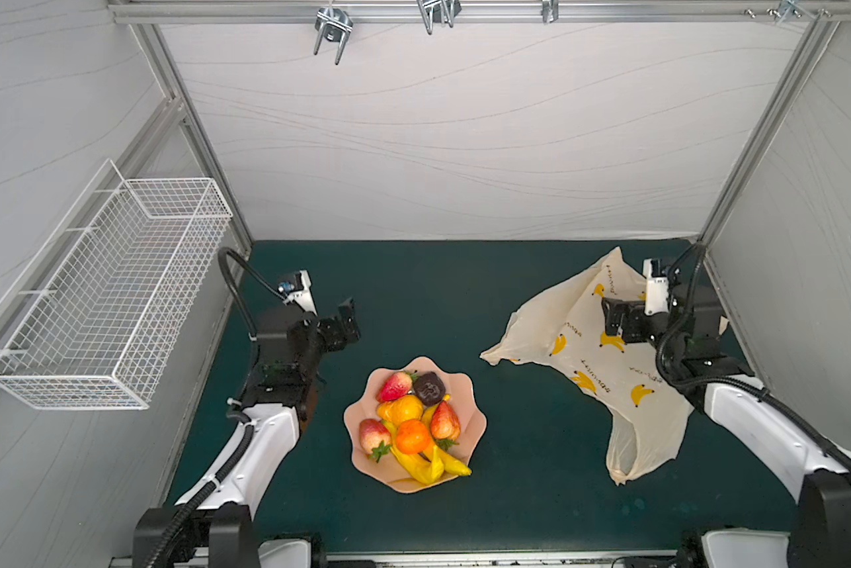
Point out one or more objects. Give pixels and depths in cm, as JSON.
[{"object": "yellow mango fruit", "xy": [408, 408], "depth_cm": 88.0}, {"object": "orange fruit", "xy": [412, 436], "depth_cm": 83.0}, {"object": "dark brown mangosteen fruit", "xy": [430, 388], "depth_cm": 89.6}, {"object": "aluminium crossbar rail", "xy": [471, 6], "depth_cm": 80.8}, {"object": "small metal bracket", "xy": [550, 8], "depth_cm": 80.4}, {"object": "metal bolt clamp", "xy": [789, 5], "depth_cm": 79.1}]
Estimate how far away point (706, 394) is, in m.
0.619
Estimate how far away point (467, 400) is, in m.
0.912
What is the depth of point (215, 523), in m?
0.418
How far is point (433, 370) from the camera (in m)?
0.935
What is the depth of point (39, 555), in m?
0.645
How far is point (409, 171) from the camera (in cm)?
111.4
